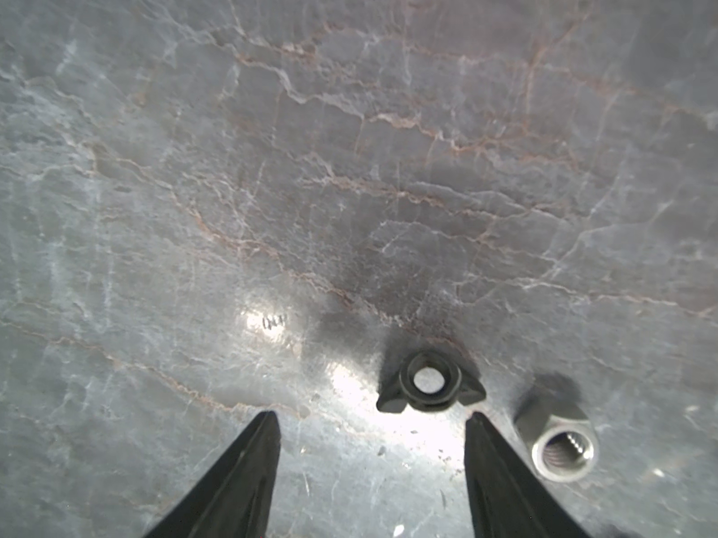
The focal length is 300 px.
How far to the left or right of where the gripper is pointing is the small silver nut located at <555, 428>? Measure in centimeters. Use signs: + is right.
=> +6.5
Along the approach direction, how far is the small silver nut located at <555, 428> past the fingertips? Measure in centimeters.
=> 0.6
